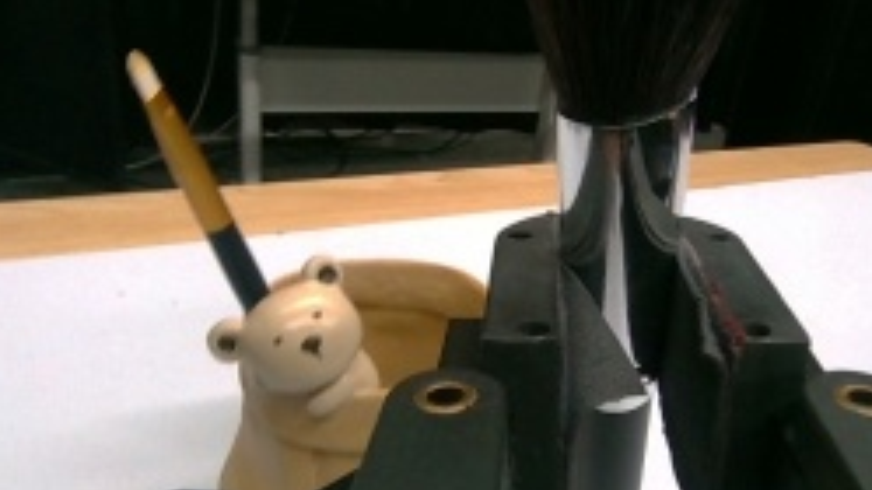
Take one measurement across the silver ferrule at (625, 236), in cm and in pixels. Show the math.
True span: about 1.4 cm
Edge pixels: (562, 236), (677, 236)
Apparent span = 677 - 562 = 115 px
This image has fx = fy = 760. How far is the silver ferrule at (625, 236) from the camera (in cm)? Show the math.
Depth = focal length * true span / apparent span = 760 * 1.4 / 115 = 9.3 cm
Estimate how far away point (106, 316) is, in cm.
31.8
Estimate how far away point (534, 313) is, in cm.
8.3
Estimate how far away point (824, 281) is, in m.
0.449
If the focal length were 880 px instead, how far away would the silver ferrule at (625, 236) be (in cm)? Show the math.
Depth = focal length * true span / apparent span = 880 * 1.4 / 115 = 10.7 cm
